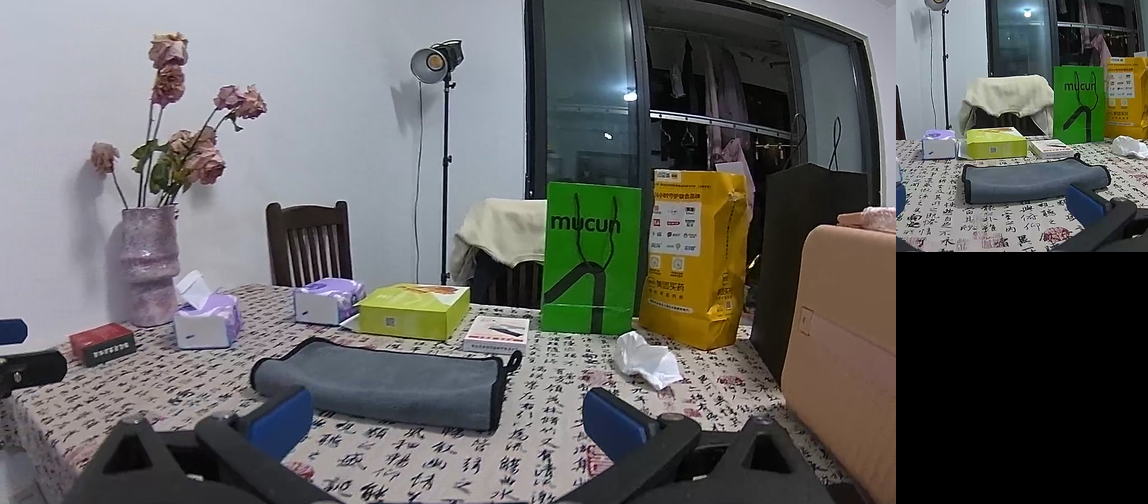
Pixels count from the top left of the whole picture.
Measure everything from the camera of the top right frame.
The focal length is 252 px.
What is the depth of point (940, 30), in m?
1.937
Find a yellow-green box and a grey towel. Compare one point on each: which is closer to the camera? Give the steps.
Yellow-green box: pixel (995, 142), depth ≈ 69.2 cm
Grey towel: pixel (1033, 180), depth ≈ 46.6 cm
Depths: 46.6 < 69.2
Closer: grey towel
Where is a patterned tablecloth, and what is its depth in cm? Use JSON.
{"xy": [987, 231], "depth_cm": 34.5}
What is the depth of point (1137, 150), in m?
0.615
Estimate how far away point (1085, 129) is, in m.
0.821
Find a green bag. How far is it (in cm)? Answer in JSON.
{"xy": [1078, 103], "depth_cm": 80.6}
